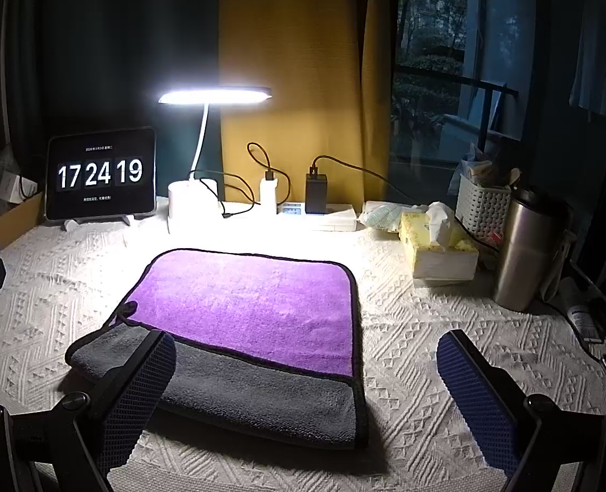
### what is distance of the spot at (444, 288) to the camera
I'd say 455 mm.

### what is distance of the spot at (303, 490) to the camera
I'd say 210 mm.

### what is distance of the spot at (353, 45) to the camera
I'd say 476 mm.

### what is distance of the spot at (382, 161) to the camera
I'd say 625 mm.

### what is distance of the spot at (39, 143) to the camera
I'd say 574 mm.

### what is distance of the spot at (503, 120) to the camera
I'd say 2005 mm.

